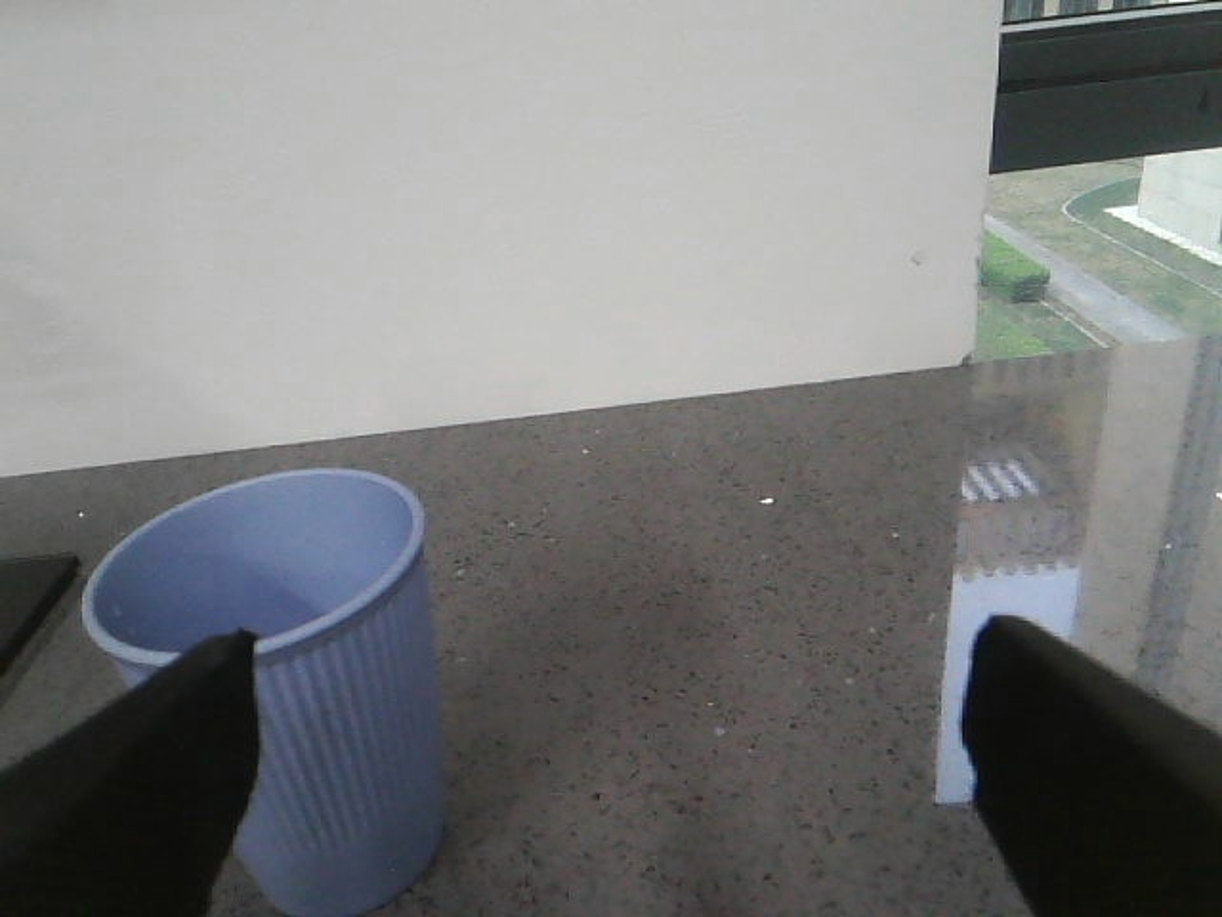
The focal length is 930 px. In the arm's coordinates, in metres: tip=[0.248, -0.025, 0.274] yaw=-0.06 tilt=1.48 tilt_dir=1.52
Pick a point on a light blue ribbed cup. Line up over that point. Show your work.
Light blue ribbed cup: at (302, 558)
Spot straight below the gripper: below the image
Offset right in the image: about -0.101 m
Offset up in the image: about 0.147 m
Image right, in the arm's axes = (cos(yaw), sin(yaw)) = (cos(-0.06), sin(-0.06)) = (0.998, -0.060)
Image up, in the arm's axes = (-sin(yaw), cos(yaw)) = (0.060, 0.998)
Move = offset right * image right + offset up * image up = -0.101 * (0.998, -0.060) + 0.147 * (0.060, 0.998) = (-0.092, 0.153) m
Target = tip + move = (0.248, -0.025) + (-0.092, 0.153) = (0.156, 0.128) m
Distance to move = sqrt((-0.092)^2 + 0.153^2) = 0.179 m
Lined up before the move (within 0.02 m)? 0.179 >= 0.02, so no
